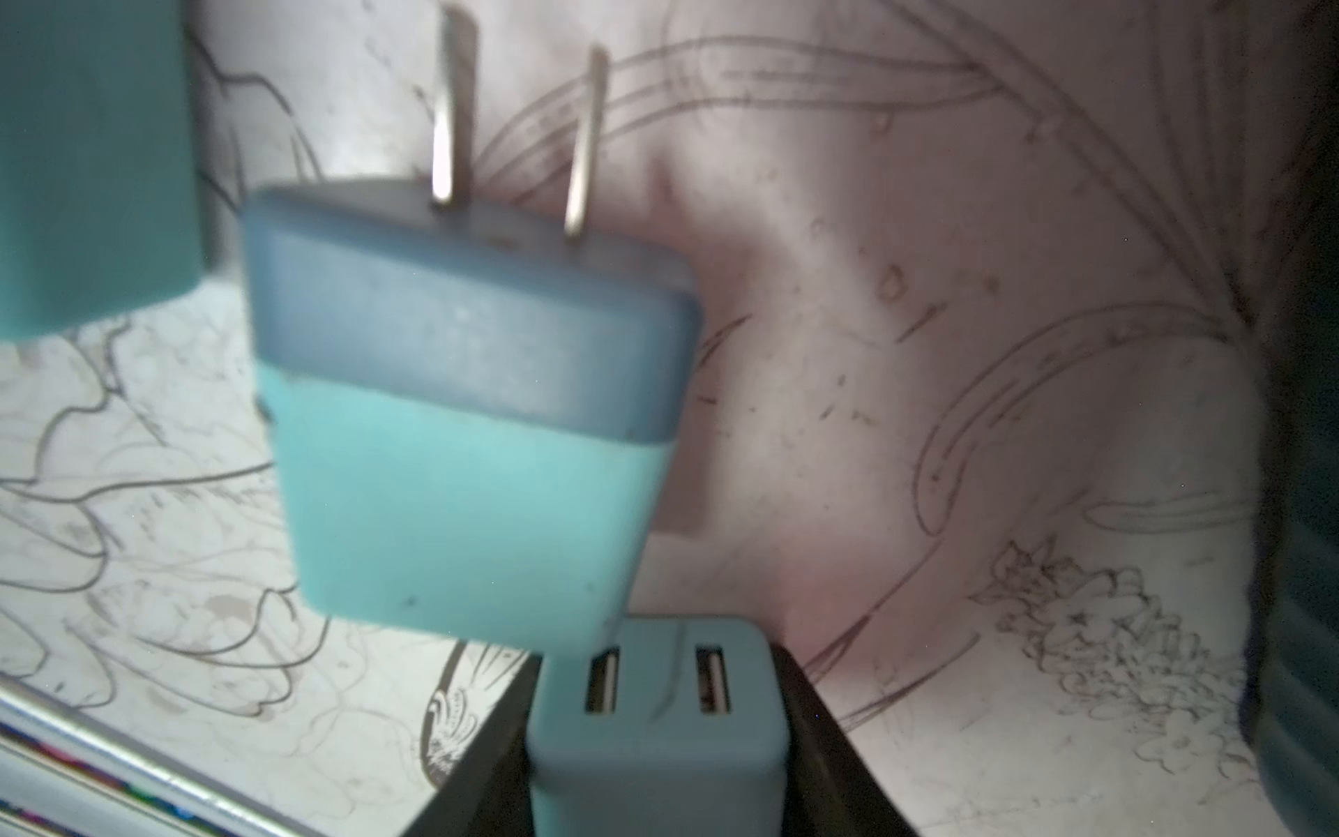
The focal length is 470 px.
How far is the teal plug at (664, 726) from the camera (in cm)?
7.2
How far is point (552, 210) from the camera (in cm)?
6.1
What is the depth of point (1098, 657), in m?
0.096
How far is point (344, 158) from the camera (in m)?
0.058
